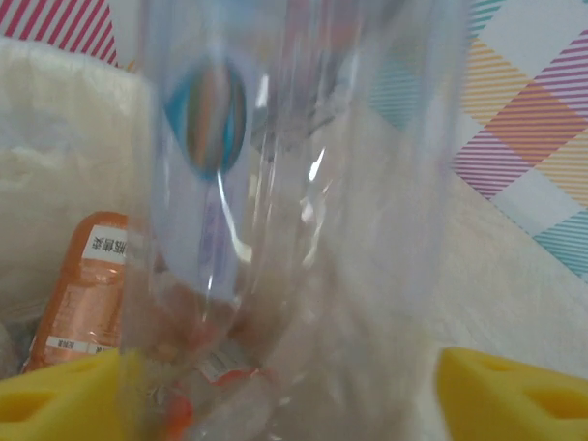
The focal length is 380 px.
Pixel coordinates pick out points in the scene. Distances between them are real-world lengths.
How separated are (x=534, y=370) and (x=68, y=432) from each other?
0.292 ft

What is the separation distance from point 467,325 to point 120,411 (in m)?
0.479

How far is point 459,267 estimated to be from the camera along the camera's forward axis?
51.7 cm

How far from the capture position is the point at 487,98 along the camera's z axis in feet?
1.710

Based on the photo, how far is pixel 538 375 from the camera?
7.5 centimetres

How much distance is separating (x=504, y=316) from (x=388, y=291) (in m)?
0.174

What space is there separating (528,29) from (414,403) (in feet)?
1.469

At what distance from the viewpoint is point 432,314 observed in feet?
1.545

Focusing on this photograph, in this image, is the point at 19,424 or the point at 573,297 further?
the point at 573,297

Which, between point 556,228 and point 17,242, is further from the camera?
point 556,228

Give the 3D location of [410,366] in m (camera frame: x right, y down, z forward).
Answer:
(0.132, 0.165, 0.430)

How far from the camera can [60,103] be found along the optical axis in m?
0.139

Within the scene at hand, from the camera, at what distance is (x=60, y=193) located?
183mm

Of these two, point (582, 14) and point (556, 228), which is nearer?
point (582, 14)

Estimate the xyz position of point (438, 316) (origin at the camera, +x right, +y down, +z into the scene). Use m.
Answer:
(0.179, 0.119, 0.472)

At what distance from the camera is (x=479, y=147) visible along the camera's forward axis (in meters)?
0.569

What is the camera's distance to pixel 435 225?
0.541 metres
